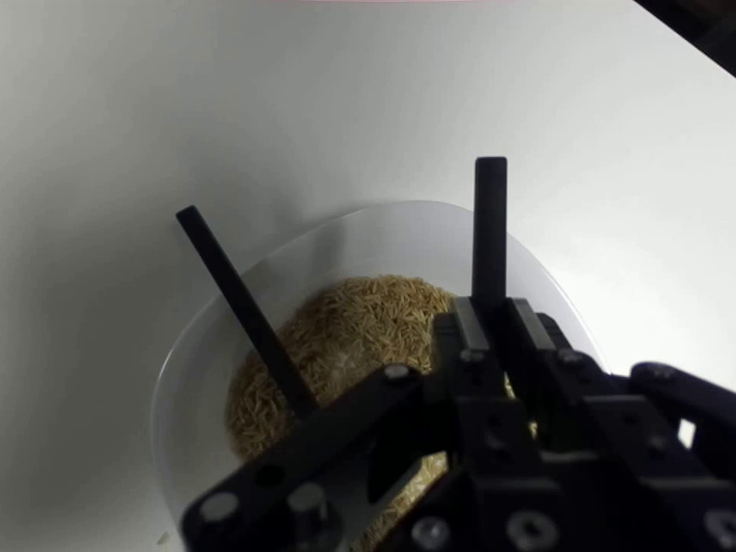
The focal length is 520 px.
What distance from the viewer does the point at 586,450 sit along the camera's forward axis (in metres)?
0.10

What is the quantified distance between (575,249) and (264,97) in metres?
0.20

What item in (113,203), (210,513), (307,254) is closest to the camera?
(210,513)

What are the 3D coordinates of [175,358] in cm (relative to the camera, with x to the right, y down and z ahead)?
(-8.9, 3.8, 24.8)

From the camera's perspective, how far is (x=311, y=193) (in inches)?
11.47

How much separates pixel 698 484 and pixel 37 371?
29.9cm

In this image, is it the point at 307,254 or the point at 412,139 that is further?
the point at 412,139

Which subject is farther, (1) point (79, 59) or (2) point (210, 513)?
(1) point (79, 59)

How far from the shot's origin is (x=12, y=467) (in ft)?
0.90

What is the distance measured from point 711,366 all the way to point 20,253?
15.10 inches

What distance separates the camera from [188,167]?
29.0 cm

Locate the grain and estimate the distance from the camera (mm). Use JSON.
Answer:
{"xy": [368, 321], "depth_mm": 271}

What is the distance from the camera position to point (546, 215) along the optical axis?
0.969 feet

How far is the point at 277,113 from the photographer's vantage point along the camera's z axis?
11.57 inches

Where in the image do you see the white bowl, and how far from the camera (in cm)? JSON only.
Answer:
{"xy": [398, 230], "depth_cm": 26.3}

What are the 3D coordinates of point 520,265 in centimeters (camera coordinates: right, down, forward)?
(7.7, -0.5, 26.1)

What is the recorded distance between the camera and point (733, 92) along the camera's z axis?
0.31 metres

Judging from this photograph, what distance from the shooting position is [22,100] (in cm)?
28.8

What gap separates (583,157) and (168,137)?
0.23 meters
